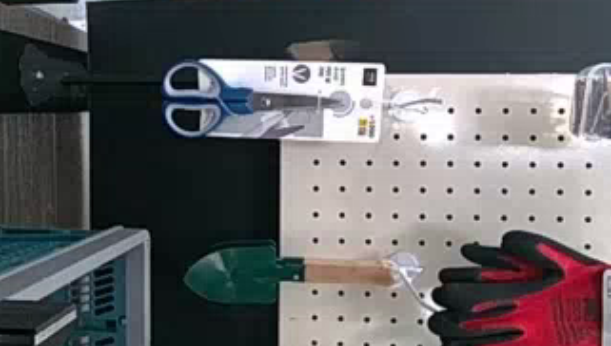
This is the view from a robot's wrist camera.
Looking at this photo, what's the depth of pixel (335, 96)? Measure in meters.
Its depth is about 0.383 m.
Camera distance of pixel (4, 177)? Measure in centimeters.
That's 38.8 cm.
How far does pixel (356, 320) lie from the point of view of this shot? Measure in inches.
It's roughly 18.6 in from the lens.
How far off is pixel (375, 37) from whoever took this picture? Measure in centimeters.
Around 50.3 cm.
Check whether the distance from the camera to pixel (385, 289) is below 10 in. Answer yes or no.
No
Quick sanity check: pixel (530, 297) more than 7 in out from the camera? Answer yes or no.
Yes
